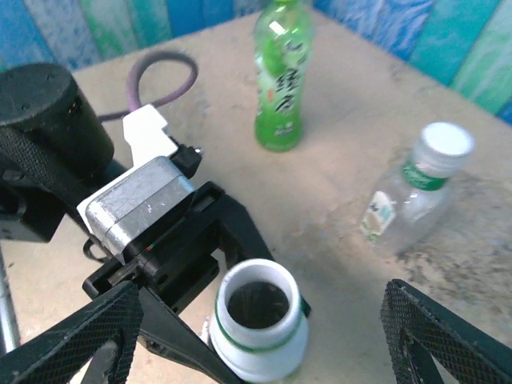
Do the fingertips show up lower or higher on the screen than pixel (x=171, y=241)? Lower.
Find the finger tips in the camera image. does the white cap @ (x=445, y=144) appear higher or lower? Higher.
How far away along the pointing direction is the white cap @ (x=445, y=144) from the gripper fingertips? 16.6 cm.
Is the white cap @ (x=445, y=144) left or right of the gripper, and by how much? Right: 14.5 cm.
